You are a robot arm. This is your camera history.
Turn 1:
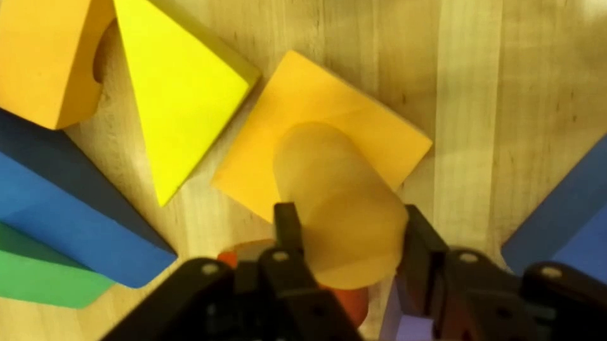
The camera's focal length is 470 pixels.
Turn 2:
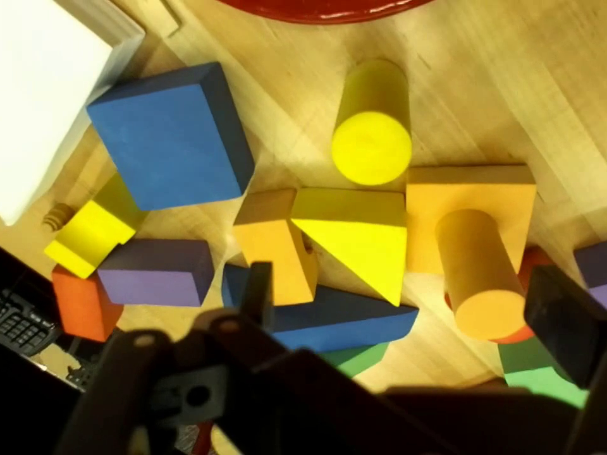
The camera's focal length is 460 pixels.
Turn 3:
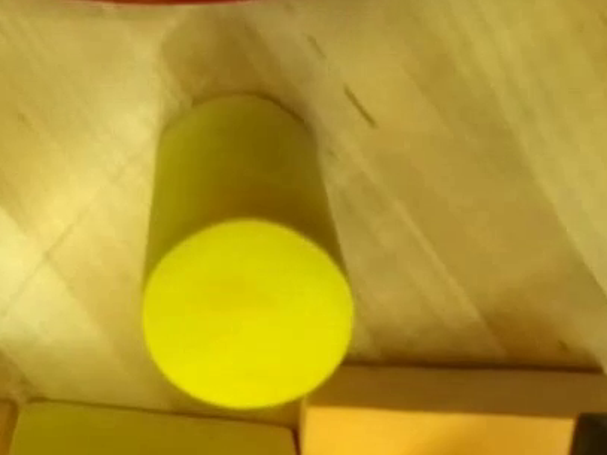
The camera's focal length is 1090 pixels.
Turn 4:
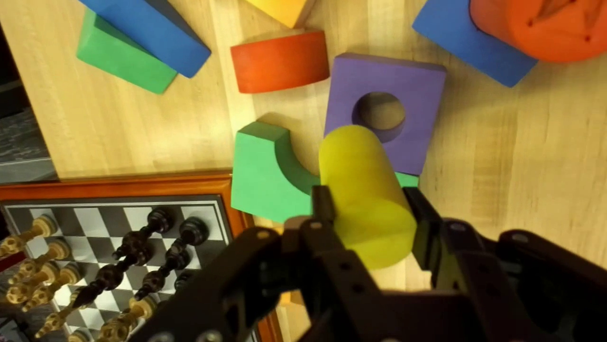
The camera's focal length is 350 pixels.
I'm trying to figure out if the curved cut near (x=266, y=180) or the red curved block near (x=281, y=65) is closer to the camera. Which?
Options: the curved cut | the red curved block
the red curved block
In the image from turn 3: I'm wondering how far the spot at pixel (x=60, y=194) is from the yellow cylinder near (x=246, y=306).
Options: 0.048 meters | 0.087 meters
0.087 meters
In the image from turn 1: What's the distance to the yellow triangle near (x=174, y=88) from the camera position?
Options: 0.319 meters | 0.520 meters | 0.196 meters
0.196 meters
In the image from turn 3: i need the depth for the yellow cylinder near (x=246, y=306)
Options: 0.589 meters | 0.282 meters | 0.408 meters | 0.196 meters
0.196 meters
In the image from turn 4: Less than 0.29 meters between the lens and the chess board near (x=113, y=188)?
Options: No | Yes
No
